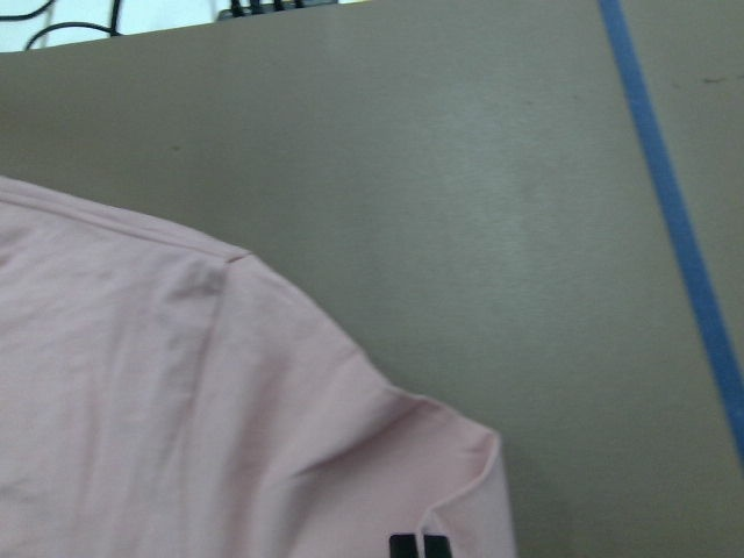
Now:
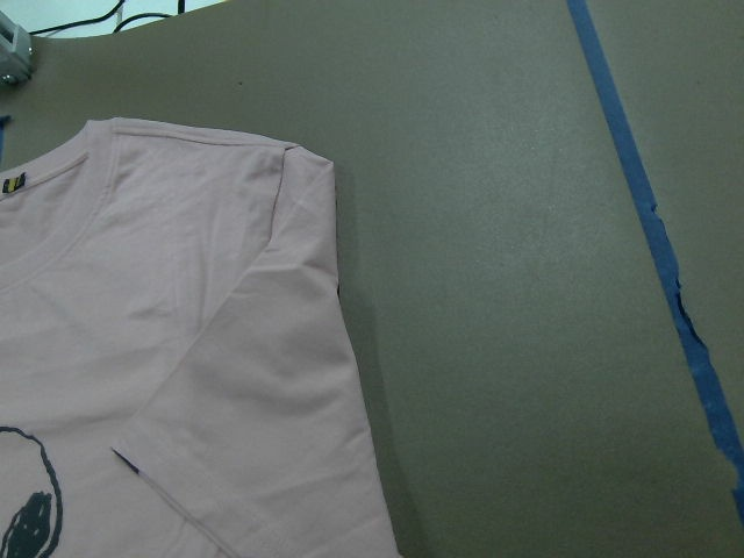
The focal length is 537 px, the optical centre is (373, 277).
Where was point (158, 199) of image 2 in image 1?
[41, 308]
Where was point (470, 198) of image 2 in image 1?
[487, 368]
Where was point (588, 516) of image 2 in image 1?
out of view
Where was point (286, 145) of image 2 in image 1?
[231, 254]
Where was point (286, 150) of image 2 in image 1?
[230, 262]
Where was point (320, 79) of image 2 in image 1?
[288, 158]
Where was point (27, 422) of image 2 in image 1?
out of view
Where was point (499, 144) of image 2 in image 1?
[530, 291]
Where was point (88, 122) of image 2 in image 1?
out of view
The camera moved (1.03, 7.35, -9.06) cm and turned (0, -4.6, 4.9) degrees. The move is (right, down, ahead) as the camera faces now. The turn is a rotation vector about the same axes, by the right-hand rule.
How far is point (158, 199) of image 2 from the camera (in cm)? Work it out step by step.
In image 1: (41, 308)
Lens distortion: small
Corrected for the turn = (41, 308) rotated by (0, 4.6, -4.9) degrees = (101, 332)
Shift in y = 332 − 199 = 133 px
Pixels from centre = 332 − 277 = 55 px
Depth = (focal length × move down − pixels from centre × move ahead) / shift = (537 × 7.35 − 55 × (-9.06)) / 133 = (3946.95 − (-498.3)) / 133 = 4445.25 / 133 = 33.4 cm
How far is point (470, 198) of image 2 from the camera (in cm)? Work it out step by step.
In image 1: (487, 368)
Lens distortion: small
Corrected for the turn = (487, 368) rotated by (0, 4.6, -4.9) degrees = (540, 358)
Shift in y = 358 − 198 = 160 px
Pixels from centre = 358 − 277 = 81 px
Depth = (focal length × move down − pixels from centre × move ahead) / shift = (537 × 7.35 − 81 × (-9.06)) / 160 = (3946.95 − (-733.86)) / 160 = 4680.81 / 160 = 29.3 cm
